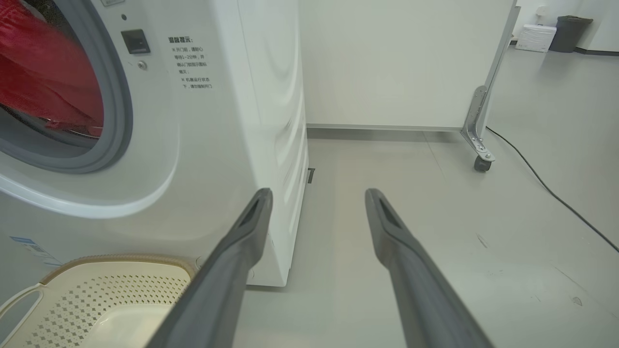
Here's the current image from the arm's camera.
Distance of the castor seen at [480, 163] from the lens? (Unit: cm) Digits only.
73.6
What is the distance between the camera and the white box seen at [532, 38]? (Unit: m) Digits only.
1.994
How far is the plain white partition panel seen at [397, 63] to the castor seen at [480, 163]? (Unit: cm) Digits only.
40.5
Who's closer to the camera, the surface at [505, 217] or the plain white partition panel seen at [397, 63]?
surface at [505, 217]
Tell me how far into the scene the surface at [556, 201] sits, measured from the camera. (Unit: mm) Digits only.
632
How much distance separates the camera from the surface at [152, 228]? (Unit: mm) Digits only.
363
